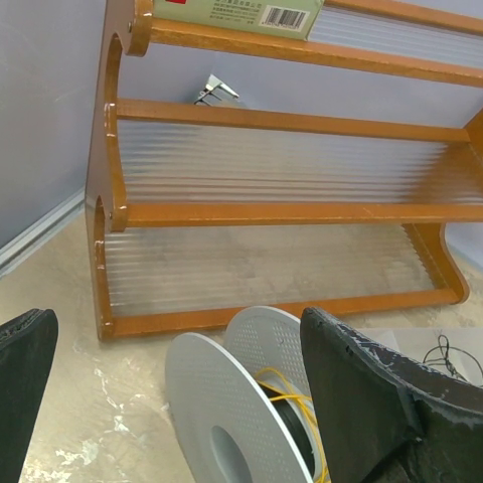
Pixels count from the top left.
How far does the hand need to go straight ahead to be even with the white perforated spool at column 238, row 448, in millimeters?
15 millimeters

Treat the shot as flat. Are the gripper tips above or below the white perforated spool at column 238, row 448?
Above

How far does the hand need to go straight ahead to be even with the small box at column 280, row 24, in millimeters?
218 millimeters

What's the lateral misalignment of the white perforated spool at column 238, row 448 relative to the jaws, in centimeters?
Right by 3.5 centimeters

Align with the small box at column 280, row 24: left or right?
Right

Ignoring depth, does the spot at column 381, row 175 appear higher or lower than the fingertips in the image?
Higher

